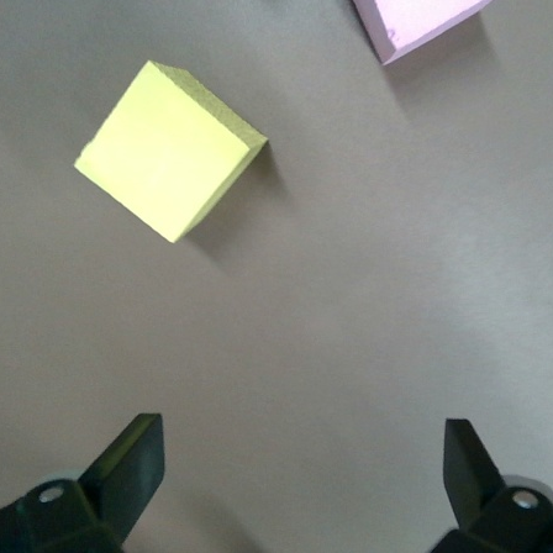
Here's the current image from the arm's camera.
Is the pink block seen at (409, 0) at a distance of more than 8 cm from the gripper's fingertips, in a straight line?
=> Yes.
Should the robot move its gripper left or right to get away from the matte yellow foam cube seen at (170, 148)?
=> right
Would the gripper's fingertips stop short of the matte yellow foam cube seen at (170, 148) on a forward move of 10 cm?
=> No.
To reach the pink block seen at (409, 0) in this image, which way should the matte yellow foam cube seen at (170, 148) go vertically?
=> up
